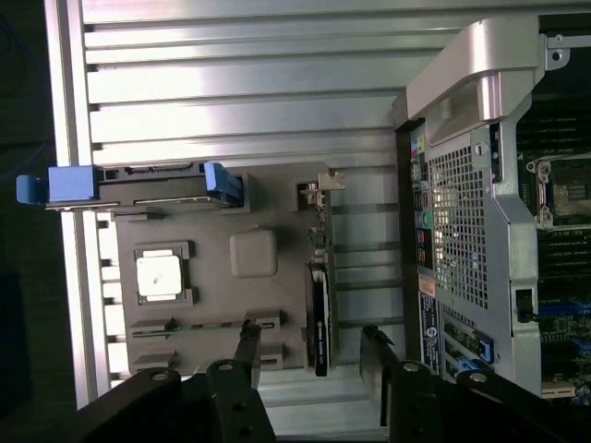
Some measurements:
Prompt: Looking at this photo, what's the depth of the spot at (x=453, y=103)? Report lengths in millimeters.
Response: 276mm

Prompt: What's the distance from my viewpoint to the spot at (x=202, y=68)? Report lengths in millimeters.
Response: 370mm

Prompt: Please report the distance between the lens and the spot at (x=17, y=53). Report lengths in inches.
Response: 47.9in

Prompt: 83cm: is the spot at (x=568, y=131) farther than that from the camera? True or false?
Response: false

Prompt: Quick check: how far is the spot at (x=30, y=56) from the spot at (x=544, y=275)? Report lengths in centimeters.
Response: 155.7cm

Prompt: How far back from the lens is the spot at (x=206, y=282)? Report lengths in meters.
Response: 0.370m

